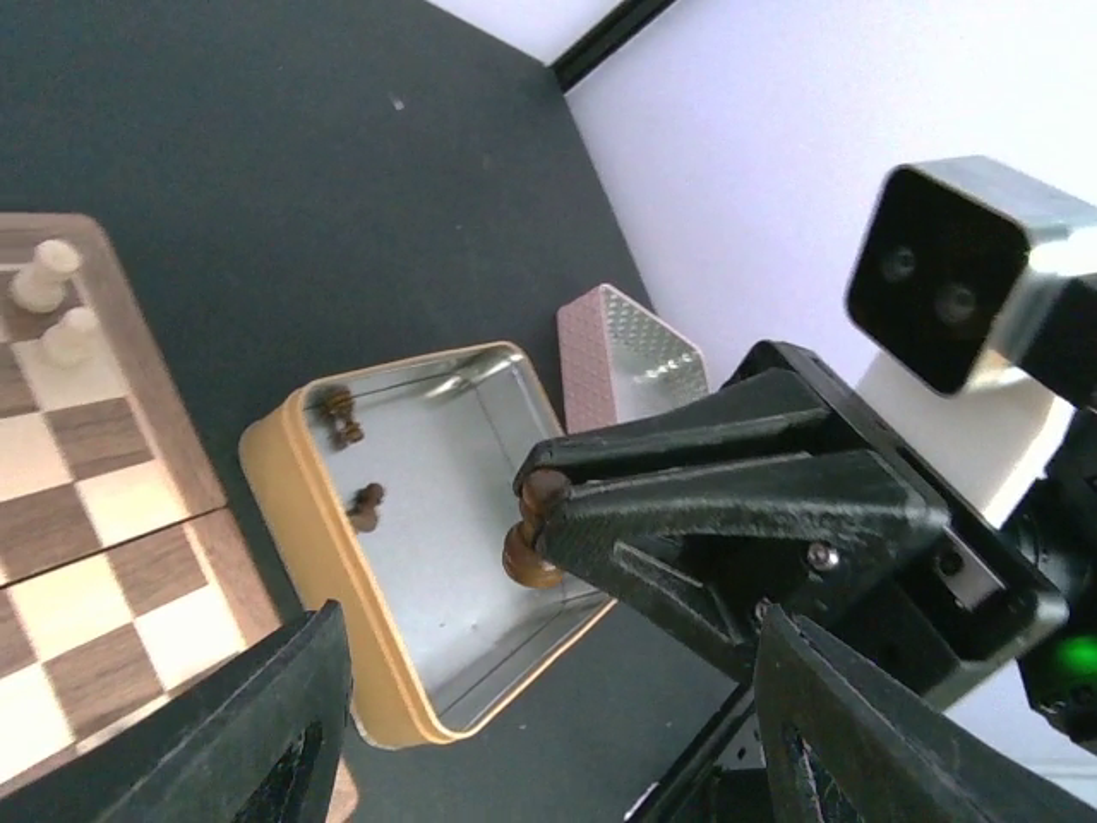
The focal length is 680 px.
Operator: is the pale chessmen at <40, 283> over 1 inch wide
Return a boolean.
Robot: False
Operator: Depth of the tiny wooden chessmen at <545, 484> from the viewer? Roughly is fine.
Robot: 6 inches.
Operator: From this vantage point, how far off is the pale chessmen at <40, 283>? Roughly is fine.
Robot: 10 inches.
